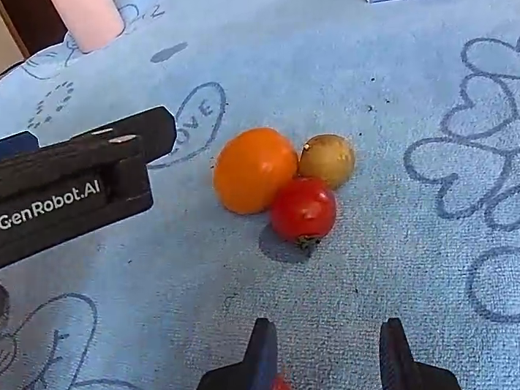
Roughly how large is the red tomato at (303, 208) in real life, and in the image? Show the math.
Actual span ≈ 2.8 cm
Opposite edges: (300, 244), (307, 177)
Span in pixels = √((307 - 300)² + (244 - 177)²) = 67 px
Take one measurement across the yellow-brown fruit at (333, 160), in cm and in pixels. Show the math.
Actual span ≈ 2.5 cm
Opposite edges: (303, 148), (354, 170)
Span in pixels = √((354 - 303)² + (170 - 148)²) = 56 px
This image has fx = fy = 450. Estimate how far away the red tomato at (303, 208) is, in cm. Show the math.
Depth = focal length · actual span / span in pixels = 450 · 2.8 / 67 = 18.8 cm
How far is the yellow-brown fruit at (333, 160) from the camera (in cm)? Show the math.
Depth = focal length · actual span / span in pixels = 450 · 2.5 / 56 = 20.1 cm
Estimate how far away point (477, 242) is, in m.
0.17
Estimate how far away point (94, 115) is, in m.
0.32
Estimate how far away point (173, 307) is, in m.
0.19
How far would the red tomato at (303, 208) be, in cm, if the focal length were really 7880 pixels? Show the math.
Depth = focal length · actual span / span in pixels = 7880 · 2.8 / 67 = 329.3 cm
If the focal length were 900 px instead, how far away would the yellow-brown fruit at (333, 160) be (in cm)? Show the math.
Depth = focal length · actual span / span in pixels = 900 · 2.5 / 56 = 40.2 cm
